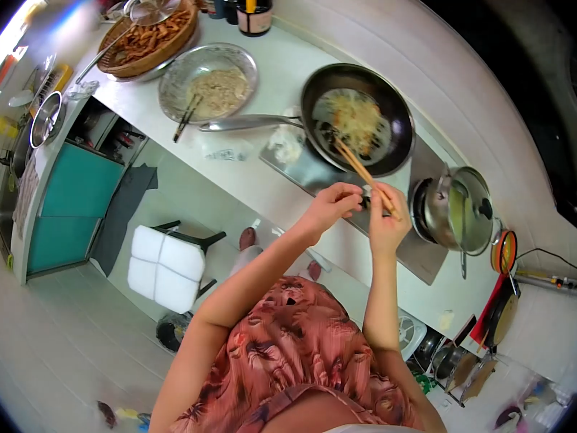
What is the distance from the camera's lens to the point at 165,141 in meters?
0.55

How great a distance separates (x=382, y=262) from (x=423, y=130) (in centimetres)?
59.0

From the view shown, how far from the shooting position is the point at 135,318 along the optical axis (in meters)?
1.18

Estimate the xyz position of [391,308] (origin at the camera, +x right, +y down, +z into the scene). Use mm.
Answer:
(189, 167, 350)

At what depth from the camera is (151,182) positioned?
1227 mm

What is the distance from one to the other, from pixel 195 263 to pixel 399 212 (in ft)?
2.46

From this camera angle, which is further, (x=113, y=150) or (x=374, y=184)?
(x=113, y=150)

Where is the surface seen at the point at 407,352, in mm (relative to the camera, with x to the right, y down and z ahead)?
(826, 937, 1151)

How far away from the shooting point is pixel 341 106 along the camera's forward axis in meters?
0.53

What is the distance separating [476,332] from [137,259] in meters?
1.69

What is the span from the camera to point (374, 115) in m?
0.54

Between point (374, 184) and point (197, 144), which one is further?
point (197, 144)

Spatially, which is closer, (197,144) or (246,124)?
(246,124)

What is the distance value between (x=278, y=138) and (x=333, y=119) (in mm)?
155

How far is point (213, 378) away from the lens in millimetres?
195

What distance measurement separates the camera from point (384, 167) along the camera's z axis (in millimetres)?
544

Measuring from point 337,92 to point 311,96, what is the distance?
9.9 cm

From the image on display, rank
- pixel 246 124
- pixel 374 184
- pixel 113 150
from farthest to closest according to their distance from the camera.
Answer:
pixel 113 150
pixel 246 124
pixel 374 184

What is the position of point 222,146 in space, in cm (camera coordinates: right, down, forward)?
(-17.8, -18.8, 55.8)

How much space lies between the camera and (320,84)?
0.50 meters

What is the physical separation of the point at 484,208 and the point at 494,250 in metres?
0.55

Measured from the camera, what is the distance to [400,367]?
0.890ft

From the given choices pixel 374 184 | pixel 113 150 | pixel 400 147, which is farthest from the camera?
pixel 113 150
